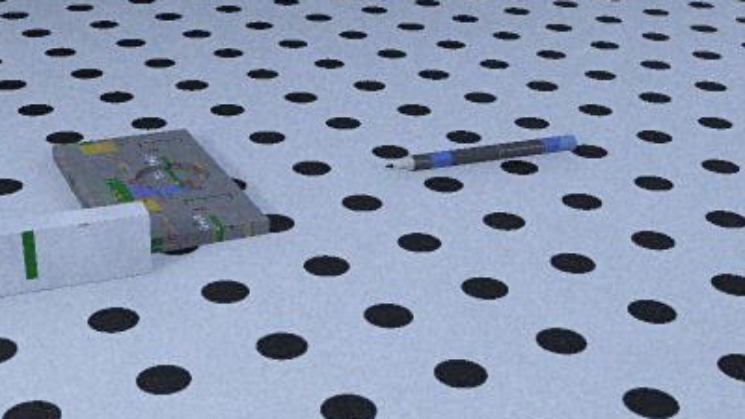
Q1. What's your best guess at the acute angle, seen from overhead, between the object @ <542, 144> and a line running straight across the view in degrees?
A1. Around 23°

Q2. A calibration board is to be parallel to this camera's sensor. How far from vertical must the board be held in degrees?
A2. Around 25°

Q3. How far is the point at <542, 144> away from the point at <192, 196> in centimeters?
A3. Around 22.2 cm

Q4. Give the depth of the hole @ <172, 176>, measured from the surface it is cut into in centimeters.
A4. Around 0.4 cm

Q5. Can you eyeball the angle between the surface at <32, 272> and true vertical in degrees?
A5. Around 0°

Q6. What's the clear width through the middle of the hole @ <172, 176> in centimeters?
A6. Around 4.0 cm

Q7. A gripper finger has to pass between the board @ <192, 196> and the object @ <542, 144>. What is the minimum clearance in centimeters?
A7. Around 9.2 cm

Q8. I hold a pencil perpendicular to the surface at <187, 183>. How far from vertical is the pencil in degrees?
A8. Around 7°

